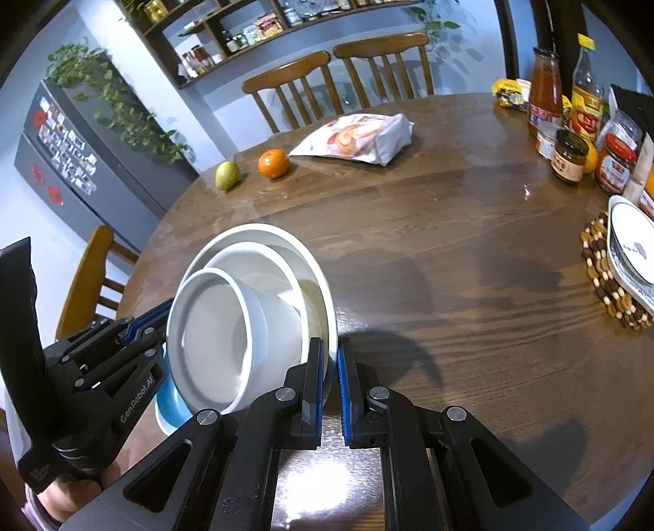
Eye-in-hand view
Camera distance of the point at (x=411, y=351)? 216 millimeters
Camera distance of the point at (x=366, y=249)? 293 millimeters
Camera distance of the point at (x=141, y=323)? 143 millimeters
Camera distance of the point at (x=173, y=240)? 501 millimeters
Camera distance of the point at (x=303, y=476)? 184 millimeters
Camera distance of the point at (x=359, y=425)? 68 millimeters
